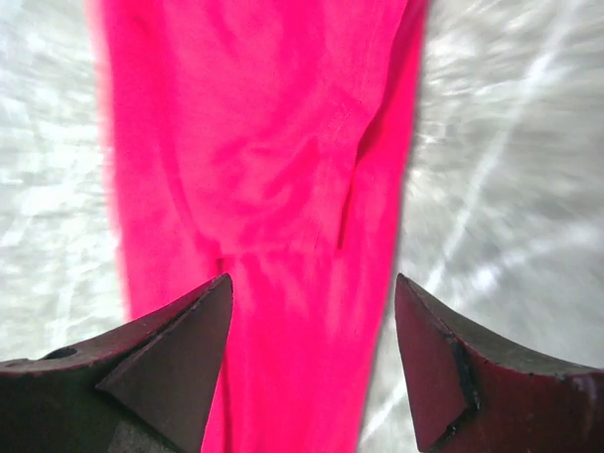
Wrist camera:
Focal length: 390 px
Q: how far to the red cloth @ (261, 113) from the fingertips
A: 151 mm
